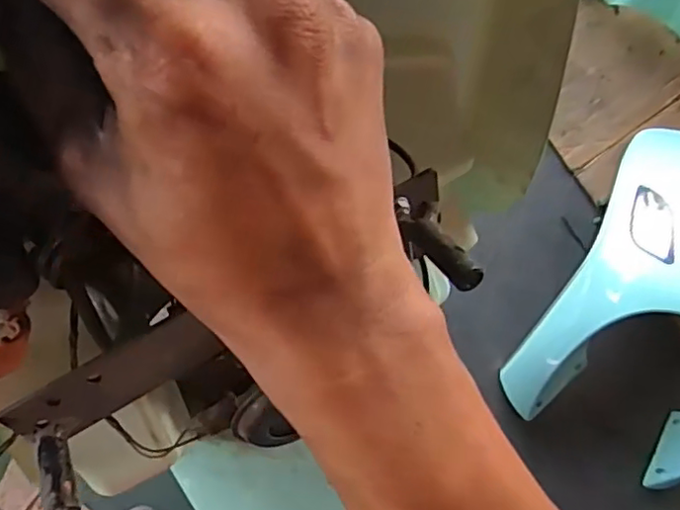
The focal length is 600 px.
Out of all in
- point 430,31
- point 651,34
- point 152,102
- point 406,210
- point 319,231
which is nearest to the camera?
point 152,102

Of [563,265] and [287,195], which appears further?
[563,265]

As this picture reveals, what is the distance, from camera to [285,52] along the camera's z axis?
0.124 meters

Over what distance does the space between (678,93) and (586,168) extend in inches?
9.00

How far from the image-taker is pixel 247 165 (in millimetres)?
127

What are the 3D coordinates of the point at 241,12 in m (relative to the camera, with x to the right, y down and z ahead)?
(-0.020, -0.049, 0.120)

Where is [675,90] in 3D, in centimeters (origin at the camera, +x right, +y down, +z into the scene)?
(65.1, -32.1, 124.1)

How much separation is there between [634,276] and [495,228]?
0.243 metres

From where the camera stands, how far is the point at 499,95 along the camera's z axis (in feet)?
1.167

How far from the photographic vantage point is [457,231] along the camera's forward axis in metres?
0.420

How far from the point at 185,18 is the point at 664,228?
108.9 cm

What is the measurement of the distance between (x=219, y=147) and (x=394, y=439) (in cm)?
9.1

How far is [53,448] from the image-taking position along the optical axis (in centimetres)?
24.0

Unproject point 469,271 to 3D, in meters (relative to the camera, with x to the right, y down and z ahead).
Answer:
(0.053, 0.007, 0.254)

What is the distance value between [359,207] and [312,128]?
2.8cm

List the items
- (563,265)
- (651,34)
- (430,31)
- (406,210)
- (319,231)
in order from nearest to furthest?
1. (319,231)
2. (406,210)
3. (430,31)
4. (563,265)
5. (651,34)

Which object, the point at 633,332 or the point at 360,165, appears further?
the point at 633,332

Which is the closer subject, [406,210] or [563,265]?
[406,210]

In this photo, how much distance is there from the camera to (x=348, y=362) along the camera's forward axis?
0.157 meters

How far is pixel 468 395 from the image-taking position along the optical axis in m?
0.179

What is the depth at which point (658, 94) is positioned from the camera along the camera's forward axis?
49.34 inches

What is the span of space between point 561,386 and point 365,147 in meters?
1.050

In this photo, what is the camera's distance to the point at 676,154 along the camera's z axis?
115.4 cm
